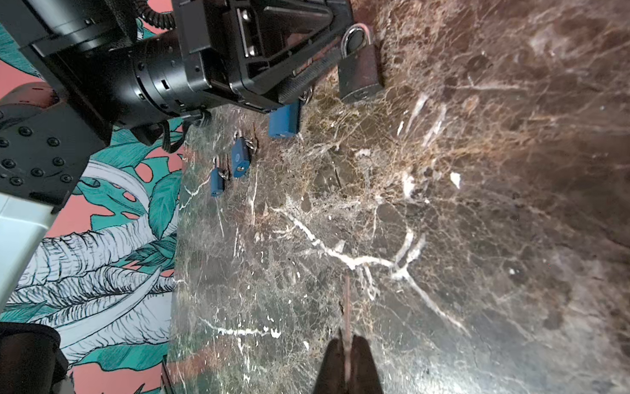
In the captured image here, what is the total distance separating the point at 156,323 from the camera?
30.90 inches

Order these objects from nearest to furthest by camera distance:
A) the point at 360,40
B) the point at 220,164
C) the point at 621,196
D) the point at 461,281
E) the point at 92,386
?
the point at 621,196
the point at 461,281
the point at 360,40
the point at 220,164
the point at 92,386

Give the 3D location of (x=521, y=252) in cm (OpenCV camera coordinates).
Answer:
(8.9, 2.2, 11.5)

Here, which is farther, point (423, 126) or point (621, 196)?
point (423, 126)

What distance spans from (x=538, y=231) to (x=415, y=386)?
4.05 inches

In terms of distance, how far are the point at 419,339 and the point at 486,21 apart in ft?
0.523

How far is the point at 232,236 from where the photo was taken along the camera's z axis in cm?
41.8

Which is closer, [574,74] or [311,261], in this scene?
[574,74]

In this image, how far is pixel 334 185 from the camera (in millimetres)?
227

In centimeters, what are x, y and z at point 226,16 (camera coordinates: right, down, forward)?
(-5.4, -10.5, 18.2)

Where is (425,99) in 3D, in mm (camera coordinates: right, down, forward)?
(65, -53, 160)

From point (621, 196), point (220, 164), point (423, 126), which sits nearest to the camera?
point (621, 196)

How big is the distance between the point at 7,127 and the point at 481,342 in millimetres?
288

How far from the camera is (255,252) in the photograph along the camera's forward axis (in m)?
0.351

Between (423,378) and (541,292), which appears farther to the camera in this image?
(423,378)

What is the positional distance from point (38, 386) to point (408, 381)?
354mm

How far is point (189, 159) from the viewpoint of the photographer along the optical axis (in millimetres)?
699

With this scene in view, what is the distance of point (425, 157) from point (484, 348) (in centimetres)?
9.3

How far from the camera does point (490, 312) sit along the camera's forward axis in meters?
0.125

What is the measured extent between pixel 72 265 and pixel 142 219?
0.154m

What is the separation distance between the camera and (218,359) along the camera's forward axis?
433 millimetres

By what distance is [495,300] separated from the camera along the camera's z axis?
123mm

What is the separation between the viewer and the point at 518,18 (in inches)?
4.71
